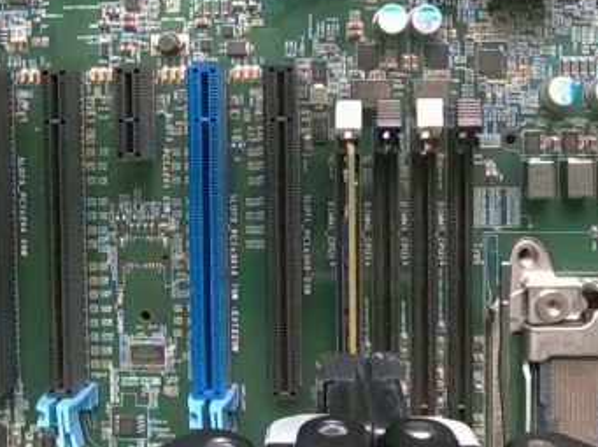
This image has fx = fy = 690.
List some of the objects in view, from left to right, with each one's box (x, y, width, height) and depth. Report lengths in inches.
- black PCIe slot: [40, 70, 46, 324]; 7.3 in
- black RAM slot: [112, 63, 42, 98]; 7.2 in
- blue PCIe slot: [188, 63, 49, 365]; 7.3 in
- black PCIe slot: [263, 65, 39, 333]; 7.5 in
- cylindrical capacitor: [538, 75, 41, 35]; 7.2 in

